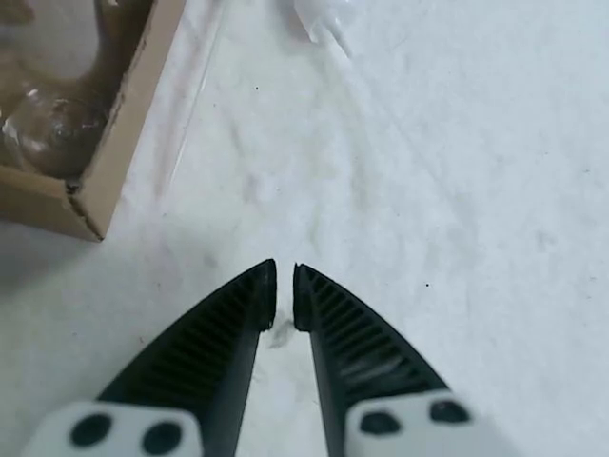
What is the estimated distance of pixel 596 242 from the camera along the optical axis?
0.843ft

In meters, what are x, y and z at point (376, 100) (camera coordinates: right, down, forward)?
(0.035, -0.071, 0.237)

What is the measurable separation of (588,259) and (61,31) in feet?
0.96

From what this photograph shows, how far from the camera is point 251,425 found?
0.582 ft

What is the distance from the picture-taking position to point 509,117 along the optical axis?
0.26m

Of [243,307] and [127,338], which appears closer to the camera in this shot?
[243,307]

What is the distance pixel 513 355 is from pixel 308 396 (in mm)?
110

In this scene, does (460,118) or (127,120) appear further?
(460,118)

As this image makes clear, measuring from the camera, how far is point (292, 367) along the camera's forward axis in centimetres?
18.8

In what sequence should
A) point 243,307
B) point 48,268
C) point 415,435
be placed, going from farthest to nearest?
1. point 48,268
2. point 243,307
3. point 415,435

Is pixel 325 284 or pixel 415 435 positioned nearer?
pixel 415 435

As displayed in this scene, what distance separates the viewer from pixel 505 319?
0.22 metres

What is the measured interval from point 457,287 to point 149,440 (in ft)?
0.59

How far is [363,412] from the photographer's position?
7.8 centimetres

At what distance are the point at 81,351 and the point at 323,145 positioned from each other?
141 mm

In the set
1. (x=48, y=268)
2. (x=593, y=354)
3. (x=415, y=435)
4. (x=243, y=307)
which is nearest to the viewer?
(x=415, y=435)

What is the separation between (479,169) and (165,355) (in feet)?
0.68

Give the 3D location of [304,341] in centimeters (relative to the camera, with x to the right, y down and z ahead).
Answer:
(-0.4, 5.0, 18.9)

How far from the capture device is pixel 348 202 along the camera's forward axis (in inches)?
8.47

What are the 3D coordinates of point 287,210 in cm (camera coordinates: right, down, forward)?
(-1.2, -0.9, 20.5)

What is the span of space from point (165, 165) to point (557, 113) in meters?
0.24

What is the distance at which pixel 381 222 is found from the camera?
21.7cm

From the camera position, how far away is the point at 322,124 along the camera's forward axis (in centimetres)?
22.3
